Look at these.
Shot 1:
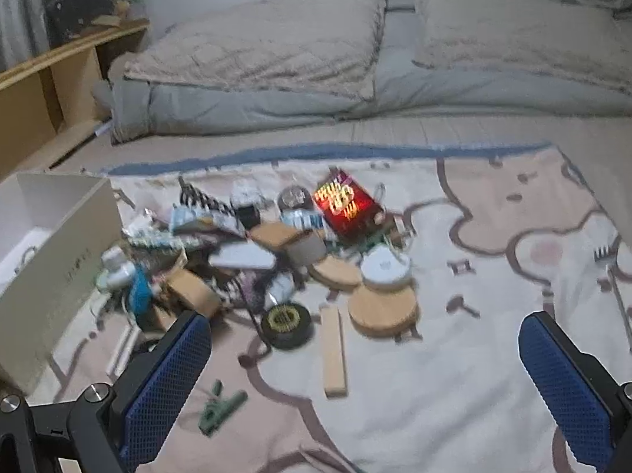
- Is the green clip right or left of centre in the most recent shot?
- Left
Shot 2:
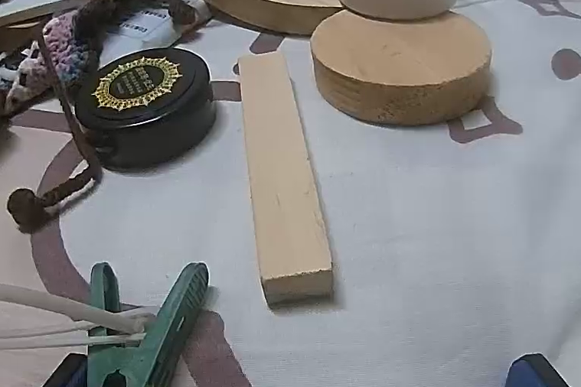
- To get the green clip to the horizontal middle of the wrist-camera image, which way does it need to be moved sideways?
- Right
